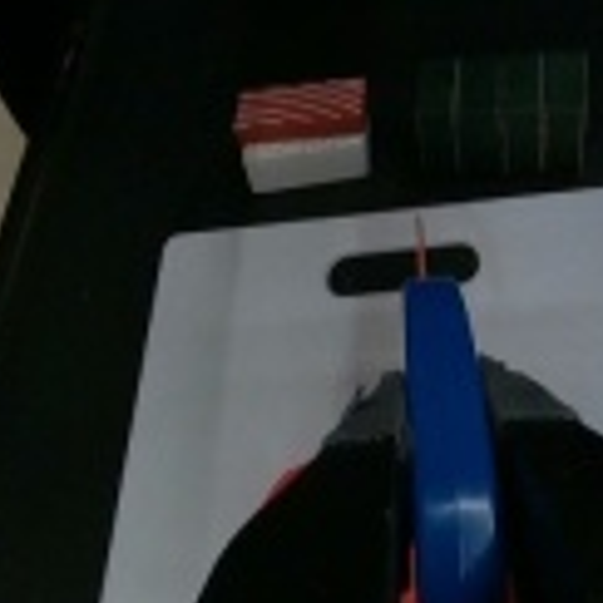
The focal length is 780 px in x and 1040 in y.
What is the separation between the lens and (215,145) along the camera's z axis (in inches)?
20.06

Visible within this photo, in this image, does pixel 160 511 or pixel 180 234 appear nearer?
pixel 160 511

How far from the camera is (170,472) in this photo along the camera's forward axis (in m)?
0.395

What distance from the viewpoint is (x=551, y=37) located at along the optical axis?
1.620 feet

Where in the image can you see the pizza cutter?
(442, 472)

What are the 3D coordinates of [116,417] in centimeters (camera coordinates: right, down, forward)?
(-9.5, 4.6, 42.2)

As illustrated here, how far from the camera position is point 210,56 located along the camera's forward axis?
1.831 ft

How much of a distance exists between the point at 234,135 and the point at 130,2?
6.35 inches

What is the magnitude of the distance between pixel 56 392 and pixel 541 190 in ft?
0.919

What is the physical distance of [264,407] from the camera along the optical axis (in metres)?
0.401

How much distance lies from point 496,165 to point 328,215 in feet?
0.327

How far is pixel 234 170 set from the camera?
0.494 meters

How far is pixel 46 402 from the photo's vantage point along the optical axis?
0.439m

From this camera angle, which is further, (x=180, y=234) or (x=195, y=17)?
(x=195, y=17)

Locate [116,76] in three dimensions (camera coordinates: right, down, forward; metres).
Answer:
(-0.128, -0.119, 0.569)

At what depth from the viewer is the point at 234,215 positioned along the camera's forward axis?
18.73 inches

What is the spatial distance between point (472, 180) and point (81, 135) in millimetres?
266
